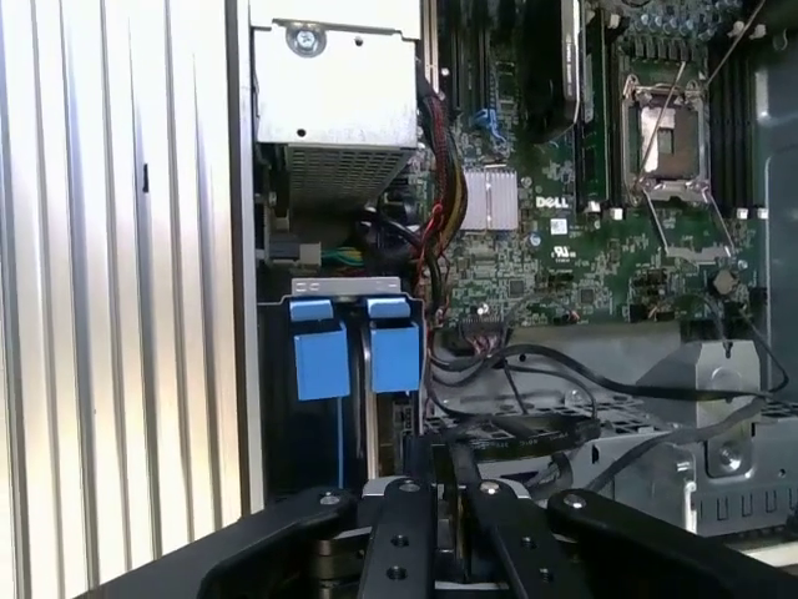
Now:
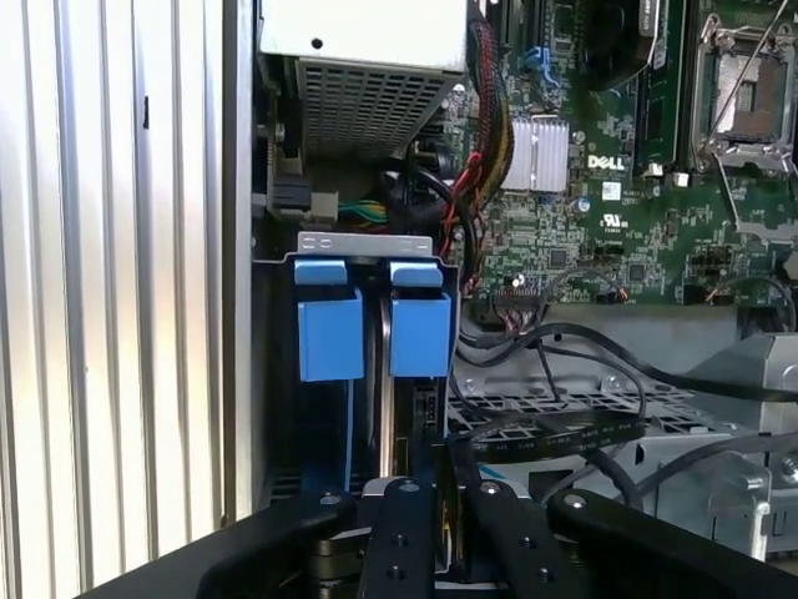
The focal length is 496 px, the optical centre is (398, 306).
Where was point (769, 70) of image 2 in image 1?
[683, 118]
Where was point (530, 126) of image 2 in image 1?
[483, 175]
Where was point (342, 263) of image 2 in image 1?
[328, 302]
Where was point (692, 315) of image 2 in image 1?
[639, 330]
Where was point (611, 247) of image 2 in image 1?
[562, 275]
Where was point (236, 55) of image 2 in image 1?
[239, 147]
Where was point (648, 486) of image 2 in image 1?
[604, 479]
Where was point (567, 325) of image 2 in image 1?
[530, 345]
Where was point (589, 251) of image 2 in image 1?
[543, 279]
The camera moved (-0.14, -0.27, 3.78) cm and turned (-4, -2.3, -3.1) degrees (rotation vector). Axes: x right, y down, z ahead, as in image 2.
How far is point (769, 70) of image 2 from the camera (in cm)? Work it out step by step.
In image 1: (683, 118)
Lens distortion: small
With the camera's turn undone = (683, 118) rotated by (4, 2.3, 3.1) degrees = (730, 89)
Parallax in x = 730 - 769 = -39 px
Pixels from centre = 730 - 398 = 332 px
Depth = (focal length * move right - pixels from centre * move ahead) / parallax = (496 * (-0.14) - 332 * 3.78) / (-39) = (-69.44 - 1254.96) / (-39) = -1324.4 / (-39) = 34.0 cm
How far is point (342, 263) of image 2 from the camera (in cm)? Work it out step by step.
In image 1: (328, 302)
Lens distortion: small
With the camera's turn undone = (328, 302) rotated by (4, 2.3, 3.1) degrees = (349, 264)
Parallax in x = 349 - 342 = 7 px, too small to triangulate
Depth by eye ~ 15.7 cm
